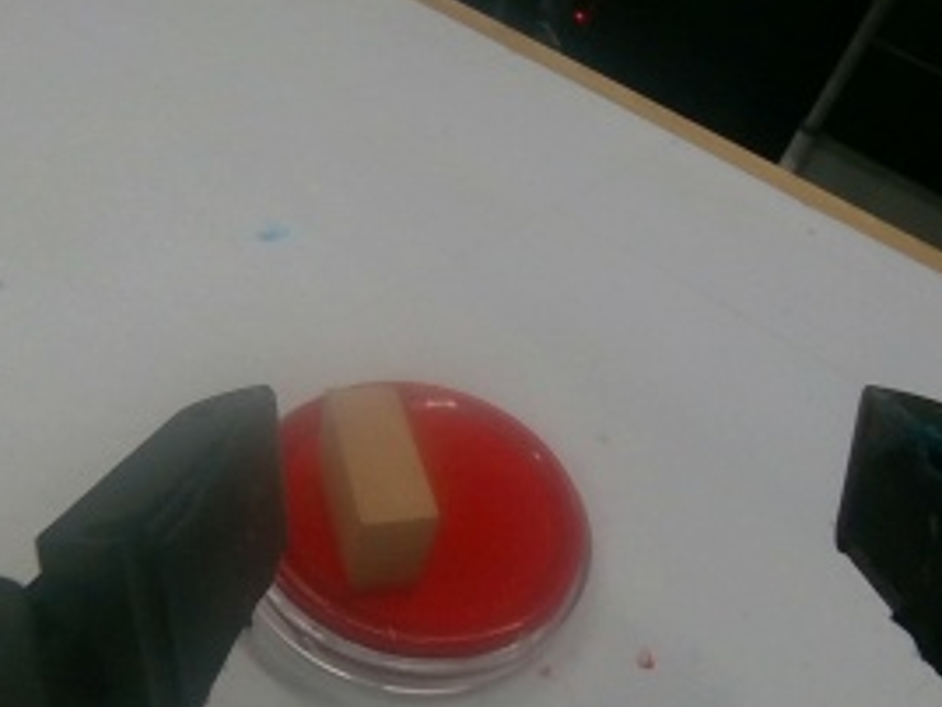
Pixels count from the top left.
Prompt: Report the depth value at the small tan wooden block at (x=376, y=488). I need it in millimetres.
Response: about 141 millimetres

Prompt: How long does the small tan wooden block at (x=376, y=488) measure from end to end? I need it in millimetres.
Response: about 40 millimetres

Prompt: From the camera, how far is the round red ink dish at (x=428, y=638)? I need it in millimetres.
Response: about 146 millimetres

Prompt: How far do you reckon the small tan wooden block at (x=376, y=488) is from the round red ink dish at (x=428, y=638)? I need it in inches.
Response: about 1.2 inches

